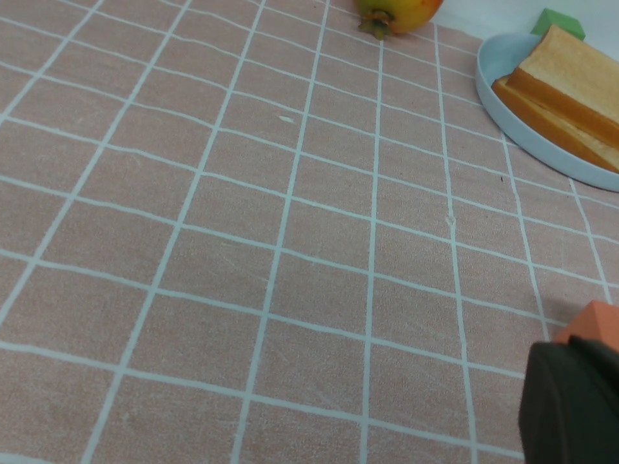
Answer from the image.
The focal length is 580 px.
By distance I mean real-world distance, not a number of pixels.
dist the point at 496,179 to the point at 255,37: 18.7 cm
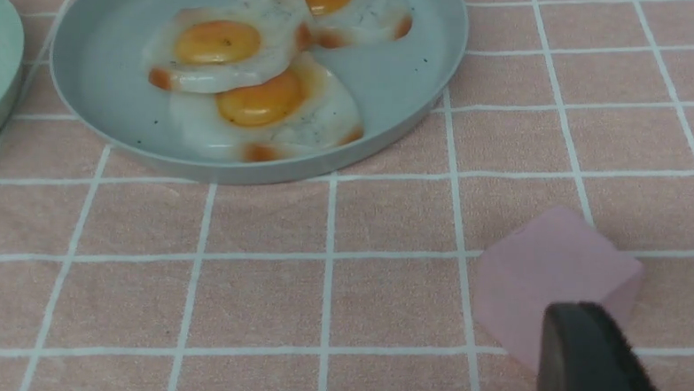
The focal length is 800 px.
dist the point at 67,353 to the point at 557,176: 18.9 cm
